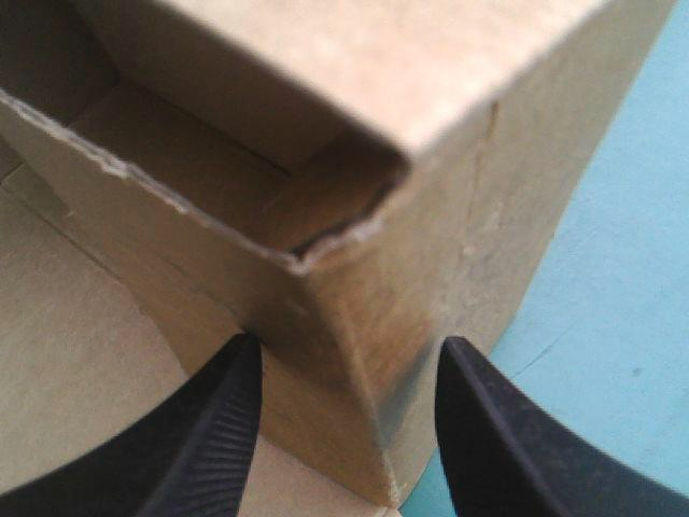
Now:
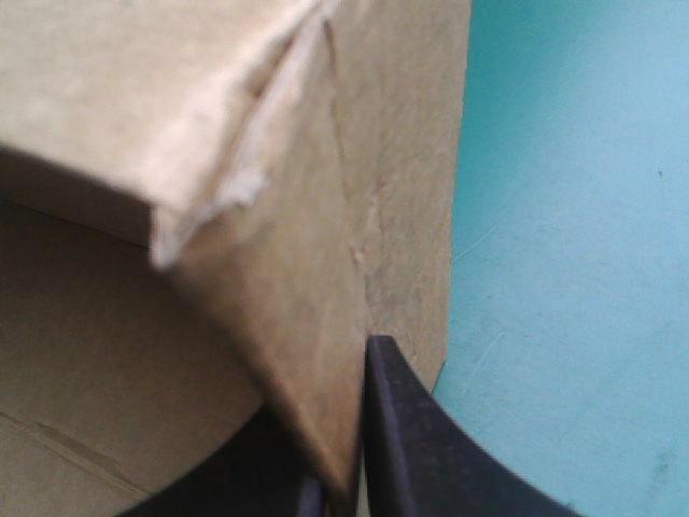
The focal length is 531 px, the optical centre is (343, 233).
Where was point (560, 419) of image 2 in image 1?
[627, 312]
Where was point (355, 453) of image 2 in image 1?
on the gripper
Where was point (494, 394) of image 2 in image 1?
[573, 287]
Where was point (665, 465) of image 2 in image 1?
out of view
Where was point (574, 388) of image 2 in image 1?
[642, 289]
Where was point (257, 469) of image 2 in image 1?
on the gripper
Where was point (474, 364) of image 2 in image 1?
[557, 262]
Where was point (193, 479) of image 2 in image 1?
on the gripper
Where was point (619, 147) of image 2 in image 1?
out of view
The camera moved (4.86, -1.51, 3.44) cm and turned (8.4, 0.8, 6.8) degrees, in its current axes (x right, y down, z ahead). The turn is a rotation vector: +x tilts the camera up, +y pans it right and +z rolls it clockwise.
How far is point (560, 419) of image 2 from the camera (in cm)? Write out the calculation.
In image 1: (627, 312)
Lens distortion: small
With the camera's turn undone = (627, 312) rotated by (-8.4, -0.8, -6.8) degrees = (638, 358)
Shift in x = 638 - 560 = 78 px
Pixels from centre = 638 - 343 = 295 px
Depth = (focal length · move right - pixels from centre · move ahead) / shift = (531 · 4.86 - 295 · 3.44) / 78 = (2580.66 - 1014.8) / 78 = 1565.86 / 78 = 20.1 cm
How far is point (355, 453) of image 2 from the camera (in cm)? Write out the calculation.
In image 1: it moves with the camera, so can't triangulate
Depth by eye ≈ 9.6 cm
